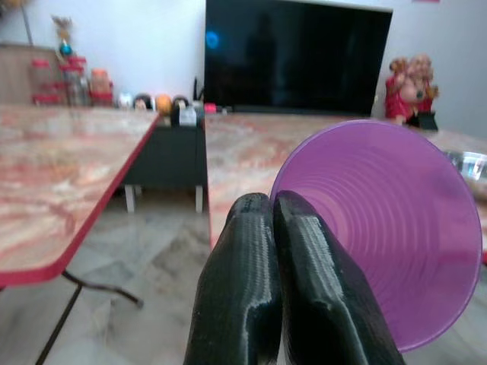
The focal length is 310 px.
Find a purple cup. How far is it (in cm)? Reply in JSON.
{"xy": [391, 197], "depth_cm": 13.2}
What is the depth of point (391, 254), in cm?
13.2
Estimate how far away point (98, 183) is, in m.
0.476
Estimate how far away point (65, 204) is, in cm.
40.8
